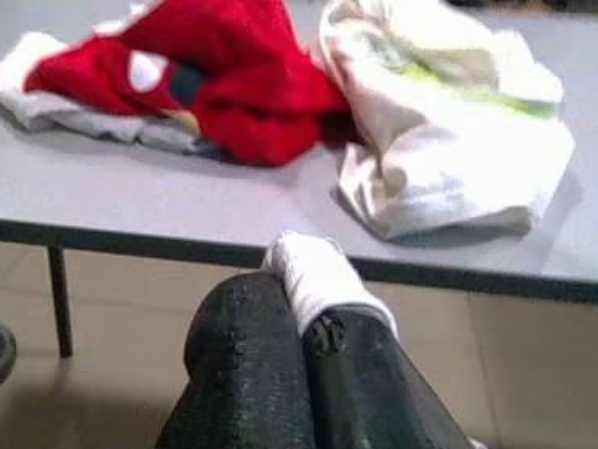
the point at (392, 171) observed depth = 36.7 cm
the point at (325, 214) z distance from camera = 39.0 cm
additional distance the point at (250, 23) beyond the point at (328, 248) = 33.3 cm
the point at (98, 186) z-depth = 41.2 cm
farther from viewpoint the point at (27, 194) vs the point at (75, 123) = the point at (75, 123)
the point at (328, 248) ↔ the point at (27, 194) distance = 34.5 cm
